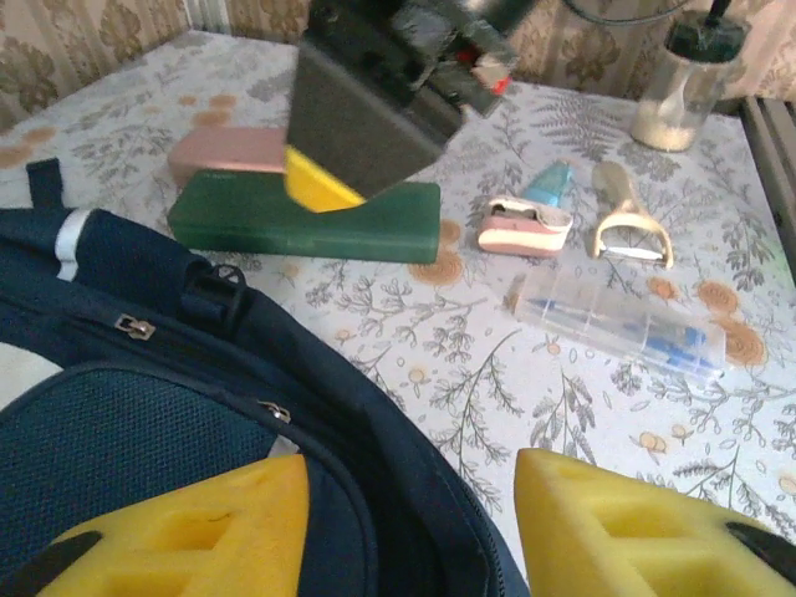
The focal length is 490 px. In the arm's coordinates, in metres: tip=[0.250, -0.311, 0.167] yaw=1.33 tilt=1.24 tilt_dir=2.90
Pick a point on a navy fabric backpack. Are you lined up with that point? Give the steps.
Navy fabric backpack: at (95, 304)
Going straight down, the gripper lands: below the image
Offset right in the image: about -0.154 m
Offset up in the image: about 0.125 m
Image right, in the arm's axes = (cos(yaw), sin(yaw)) = (cos(1.33), sin(1.33)) = (0.238, 0.971)
Image up, in the arm's axes = (-sin(yaw), cos(yaw)) = (-0.971, 0.238)
Move = offset right * image right + offset up * image up = -0.154 * (0.238, 0.971) + 0.125 * (-0.971, 0.238) = (-0.158, -0.120) m
Target = tip + move = (0.250, -0.311) + (-0.158, -0.120) = (0.092, -0.431) m
Distance to move = sqrt((-0.158)^2 + (-0.120)^2) = 0.198 m
Lined up (within 0.02 m)? 0.198 >= 0.02, so no
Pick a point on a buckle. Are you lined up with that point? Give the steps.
Buckle: at (214, 295)
Going straight down, the gripper lands: below the image
Offset right in the image: about -0.096 m
Offset up in the image: about 0.131 m
Image right, in the arm's axes = (cos(yaw), sin(yaw)) = (cos(1.33), sin(1.33)) = (0.238, 0.971)
Image up, in the arm's axes = (-sin(yaw), cos(yaw)) = (-0.971, 0.238)
Move = offset right * image right + offset up * image up = -0.096 * (0.238, 0.971) + 0.131 * (-0.971, 0.238) = (-0.150, -0.062) m
Target = tip + move = (0.250, -0.311) + (-0.150, -0.062) = (0.100, -0.373) m
Distance to move = sqrt((-0.150)^2 + (-0.062)^2) = 0.162 m
Lined up (within 0.02 m)? 0.162 >= 0.02, so no
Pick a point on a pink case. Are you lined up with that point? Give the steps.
Pink case: at (208, 148)
Going straight down, the gripper lands: below the image
Offset right in the image: about -0.162 m
Offset up in the image: about 0.329 m
Image right, in the arm's axes = (cos(yaw), sin(yaw)) = (cos(1.33), sin(1.33)) = (0.238, 0.971)
Image up, in the arm's axes = (-sin(yaw), cos(yaw)) = (-0.971, 0.238)
Move = offset right * image right + offset up * image up = -0.162 * (0.238, 0.971) + 0.329 * (-0.971, 0.238) = (-0.358, -0.079) m
Target = tip + move = (0.250, -0.311) + (-0.358, -0.079) = (-0.108, -0.390) m
Distance to move = sqrt((-0.358)^2 + (-0.079)^2) = 0.367 m
Lined up (within 0.02 m)? 0.367 >= 0.02, so no
